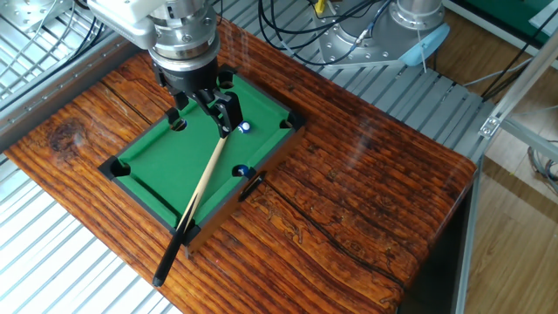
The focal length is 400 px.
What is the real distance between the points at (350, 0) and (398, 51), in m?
0.16
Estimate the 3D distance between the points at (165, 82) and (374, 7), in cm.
52.8
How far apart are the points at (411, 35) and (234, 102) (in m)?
0.48
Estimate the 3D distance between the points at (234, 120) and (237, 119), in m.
0.005
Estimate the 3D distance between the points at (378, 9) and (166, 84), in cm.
52.7
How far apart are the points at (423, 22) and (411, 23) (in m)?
0.02
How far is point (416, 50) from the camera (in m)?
0.86
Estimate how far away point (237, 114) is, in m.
0.58
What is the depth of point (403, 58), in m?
0.90
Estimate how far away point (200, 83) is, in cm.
52.7
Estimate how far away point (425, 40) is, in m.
0.84
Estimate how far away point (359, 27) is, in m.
0.96
